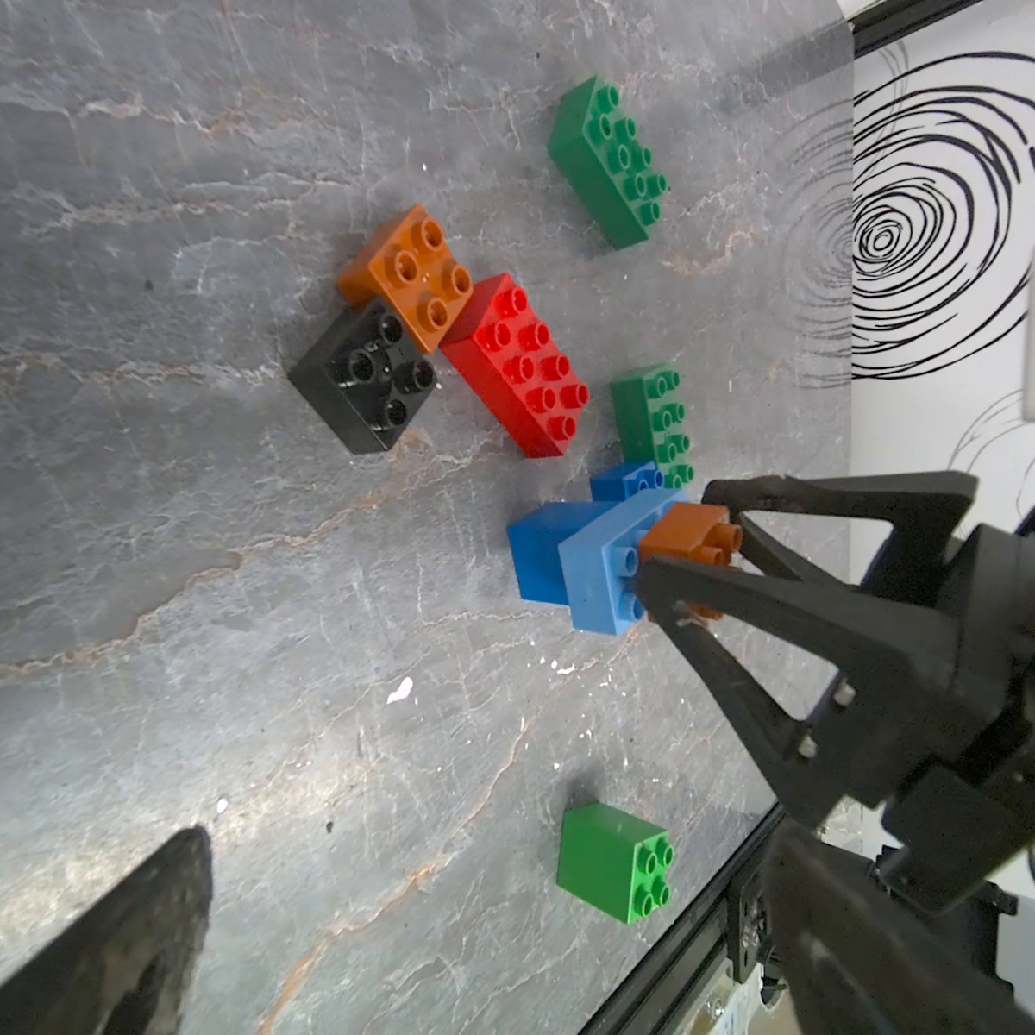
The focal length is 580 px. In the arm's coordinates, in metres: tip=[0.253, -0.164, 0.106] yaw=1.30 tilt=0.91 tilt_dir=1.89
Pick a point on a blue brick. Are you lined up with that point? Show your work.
Blue brick: at (630, 472)
Going straight down, the gripper lands at: (230, 712)
Gap right in the picture ≈ 0.184 m
Gap up in the picture ≈ 0.070 m
Picture right, in the arm's axes = (cos(yaw), sin(yaw)) = (cos(1.30), sin(1.30)) = (0.267, 0.964)
Picture up, in the arm's axes = (-sin(yaw), cos(yaw)) = (-0.964, 0.267)
Move = gap right · picture right + gap up · picture up = 0.184 · (0.267, 0.964) + 0.070 · (-0.964, 0.267) = (-0.018, 0.196) m
Target = tip + move = (0.253, -0.164) + (-0.018, 0.196) = (0.235, 0.032) m
Length of the move = √((-0.018)² + 0.196²) = 0.197 m
Lined up (within 0.02 m)? 0.197 ≥ 0.02, so no
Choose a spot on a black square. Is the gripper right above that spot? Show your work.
Black square: at (366, 375)
Going straight down, the gripper lands at: (230, 712)
Gap right in the picture ≈ 0.031 m
Gap up in the picture ≈ 0.090 m
Picture right, in the arm's axes = (cos(yaw), sin(yaw)) = (cos(1.30), sin(1.30)) = (0.267, 0.964)
Picture up, in the arm's axes = (-sin(yaw), cos(yaw)) = (-0.964, 0.267)
Move = gap right · picture right + gap up · picture up = 0.031 · (0.267, 0.964) + 0.090 · (-0.964, 0.267) = (-0.078, 0.054) m
Target = tip + move = (0.253, -0.164) + (-0.078, 0.054) = (0.175, -0.110) m
Length of the move = √((-0.078)² + 0.054²) = 0.095 m
Lined up (within 0.02 m)? 0.095 ≥ 0.02, so no
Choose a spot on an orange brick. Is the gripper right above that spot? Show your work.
Orange brick: at (406, 267)
Going straight down, the gripper lands at: (230, 712)
Gap right in the picture ≈ 0.047 m
Gap up in the picture ≈ 0.123 m
Picture right, in the arm's axes = (cos(yaw), sin(yaw)) = (cos(1.30), sin(1.30)) = (0.267, 0.964)
Picture up, in the arm's axes = (-sin(yaw), cos(yaw)) = (-0.964, 0.267)
Move = gap right · picture right + gap up · picture up = 0.047 · (0.267, 0.964) + 0.123 · (-0.964, 0.267) = (-0.106, 0.078) m
Target = tip + move = (0.253, -0.164) + (-0.106, 0.078) = (0.147, -0.086) m
Length of the move = √((-0.106)² + 0.078²) = 0.132 m
Lined up (within 0.02 m)? 0.132 ≥ 0.02, so no
